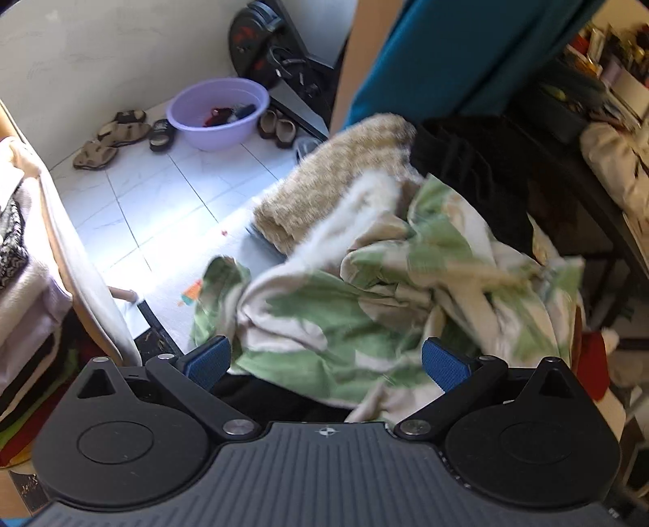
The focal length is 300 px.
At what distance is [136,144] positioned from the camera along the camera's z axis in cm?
113.5

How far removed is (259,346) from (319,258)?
115 millimetres

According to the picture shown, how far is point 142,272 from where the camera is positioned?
0.893m

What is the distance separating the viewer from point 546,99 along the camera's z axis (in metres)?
0.354

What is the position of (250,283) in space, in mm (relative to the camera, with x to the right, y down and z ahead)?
(-87, 15, 345)

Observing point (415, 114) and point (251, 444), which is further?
point (415, 114)

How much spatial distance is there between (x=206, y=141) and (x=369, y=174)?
38.41 inches

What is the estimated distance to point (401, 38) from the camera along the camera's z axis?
32.5 centimetres

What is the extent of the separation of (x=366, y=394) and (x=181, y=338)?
244 millimetres

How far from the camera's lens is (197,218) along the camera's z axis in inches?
39.76

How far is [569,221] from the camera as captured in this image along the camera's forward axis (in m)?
0.640

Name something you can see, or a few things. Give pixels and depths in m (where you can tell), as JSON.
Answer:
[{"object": "purple basin", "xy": [219, 112], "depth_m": 1.177}, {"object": "crumpled green-and-cream leaf-print shirt", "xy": [365, 308], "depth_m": 0.305}, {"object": "black garment", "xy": [458, 162], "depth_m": 0.362}, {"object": "chair", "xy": [90, 283], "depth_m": 0.311}, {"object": "exercise bike", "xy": [264, 45]}, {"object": "tan knitted towel", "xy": [337, 178], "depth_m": 0.391}]

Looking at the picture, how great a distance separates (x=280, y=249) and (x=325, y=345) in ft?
0.497

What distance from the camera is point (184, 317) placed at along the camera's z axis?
36.9 cm

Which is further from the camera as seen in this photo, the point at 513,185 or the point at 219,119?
the point at 219,119

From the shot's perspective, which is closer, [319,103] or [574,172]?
[574,172]

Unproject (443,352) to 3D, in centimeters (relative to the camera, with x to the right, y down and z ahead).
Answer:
(4.9, 3.4, 11.6)

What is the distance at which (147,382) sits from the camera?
8.0 cm
